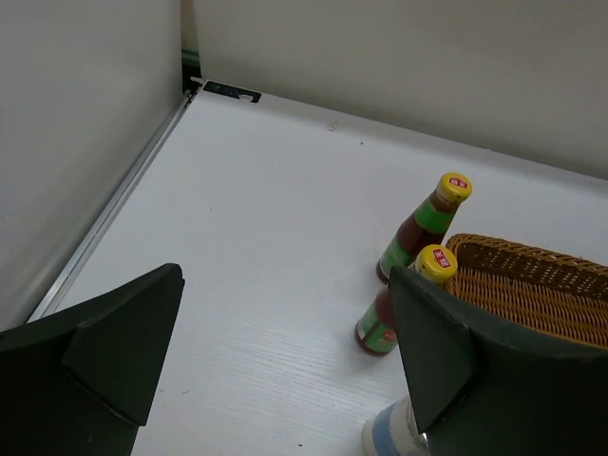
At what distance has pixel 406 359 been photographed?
12.6 cm

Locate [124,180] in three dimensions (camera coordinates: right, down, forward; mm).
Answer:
(-274, -81, 592)

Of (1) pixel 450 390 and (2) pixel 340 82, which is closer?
(1) pixel 450 390

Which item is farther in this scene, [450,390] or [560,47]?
[560,47]

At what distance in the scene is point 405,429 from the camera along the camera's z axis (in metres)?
0.298

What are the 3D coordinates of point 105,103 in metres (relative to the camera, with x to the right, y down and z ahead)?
(-0.264, -0.178, 0.511)

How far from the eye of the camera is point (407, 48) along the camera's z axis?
0.626 meters

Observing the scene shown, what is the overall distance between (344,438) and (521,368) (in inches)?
15.50

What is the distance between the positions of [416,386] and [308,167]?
1.763 ft

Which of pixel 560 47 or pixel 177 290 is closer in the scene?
pixel 177 290

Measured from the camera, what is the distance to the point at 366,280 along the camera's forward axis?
0.517m

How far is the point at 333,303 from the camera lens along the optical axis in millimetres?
491

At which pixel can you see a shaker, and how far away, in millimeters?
(394, 432), 318 millimeters

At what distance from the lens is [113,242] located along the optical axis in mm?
500

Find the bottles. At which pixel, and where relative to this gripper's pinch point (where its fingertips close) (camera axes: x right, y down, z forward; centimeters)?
(378, 326), offset (9.4, 8.6, 25.6)

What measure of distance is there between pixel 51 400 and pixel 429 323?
9.1 centimetres

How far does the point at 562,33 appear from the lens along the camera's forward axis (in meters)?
0.560

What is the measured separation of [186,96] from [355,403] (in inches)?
24.71

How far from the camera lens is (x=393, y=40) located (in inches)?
24.38
